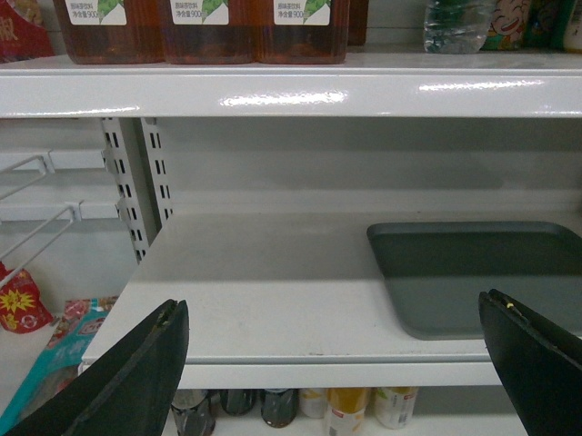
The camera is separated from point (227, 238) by 61.5 cm.
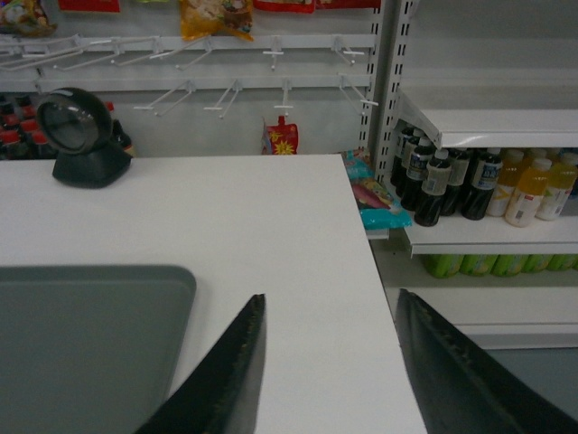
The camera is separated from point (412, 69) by 97.9 cm.
